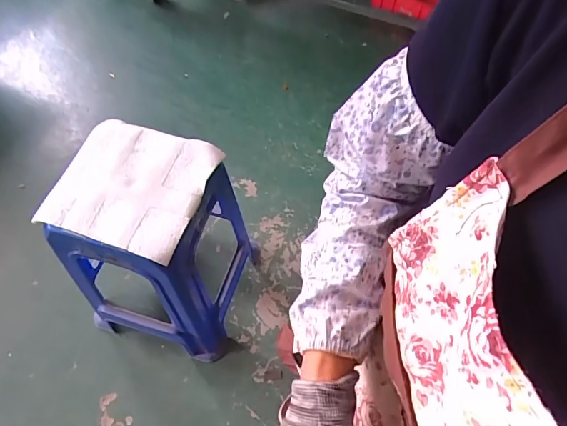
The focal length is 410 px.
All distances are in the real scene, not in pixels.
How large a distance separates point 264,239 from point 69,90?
1093 mm

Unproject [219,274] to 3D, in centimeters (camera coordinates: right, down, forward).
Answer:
(-22.5, 21.5, 145.4)

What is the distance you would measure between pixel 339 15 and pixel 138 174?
1.73 m

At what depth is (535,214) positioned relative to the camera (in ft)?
0.60

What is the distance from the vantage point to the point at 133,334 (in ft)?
4.09

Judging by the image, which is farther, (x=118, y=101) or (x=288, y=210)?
(x=118, y=101)

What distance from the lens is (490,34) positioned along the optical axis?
20.7 cm

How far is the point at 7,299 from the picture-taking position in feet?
4.24

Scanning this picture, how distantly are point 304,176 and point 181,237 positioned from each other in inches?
34.82

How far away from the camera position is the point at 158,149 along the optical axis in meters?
0.90

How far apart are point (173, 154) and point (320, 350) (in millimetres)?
679

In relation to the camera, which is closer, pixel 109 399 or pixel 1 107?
pixel 109 399

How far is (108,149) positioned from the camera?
89.2 cm

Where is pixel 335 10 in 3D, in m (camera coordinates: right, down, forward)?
(0.273, -1.069, 2.180)

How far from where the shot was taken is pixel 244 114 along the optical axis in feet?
5.75

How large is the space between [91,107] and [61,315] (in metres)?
0.89

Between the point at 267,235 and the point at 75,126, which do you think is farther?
the point at 75,126

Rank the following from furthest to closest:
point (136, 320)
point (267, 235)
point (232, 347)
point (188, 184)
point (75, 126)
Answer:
point (75, 126)
point (267, 235)
point (232, 347)
point (136, 320)
point (188, 184)

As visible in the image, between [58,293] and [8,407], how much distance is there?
1.126ft

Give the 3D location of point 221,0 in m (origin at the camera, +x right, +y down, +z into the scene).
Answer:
(-0.316, -1.087, 2.111)

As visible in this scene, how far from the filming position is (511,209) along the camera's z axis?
0.19 meters

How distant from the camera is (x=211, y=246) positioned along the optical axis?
1.43 meters

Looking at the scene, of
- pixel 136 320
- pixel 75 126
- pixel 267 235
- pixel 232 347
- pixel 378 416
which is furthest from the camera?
pixel 75 126
